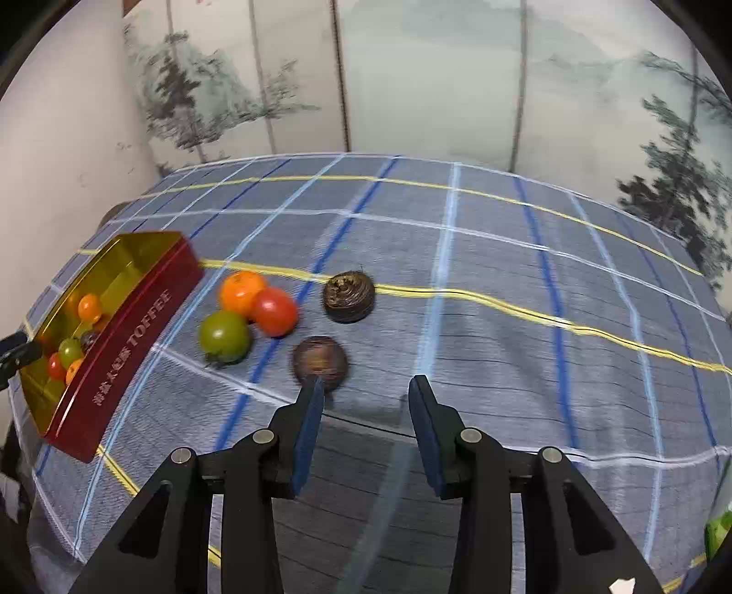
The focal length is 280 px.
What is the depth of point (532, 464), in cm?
6.4
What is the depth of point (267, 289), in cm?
18.7
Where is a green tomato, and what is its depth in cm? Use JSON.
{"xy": [224, 339], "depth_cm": 16.4}
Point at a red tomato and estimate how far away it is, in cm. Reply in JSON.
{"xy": [275, 316], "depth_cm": 18.0}
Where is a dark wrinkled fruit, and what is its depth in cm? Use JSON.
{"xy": [349, 294], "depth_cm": 19.2}
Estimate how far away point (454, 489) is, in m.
0.063
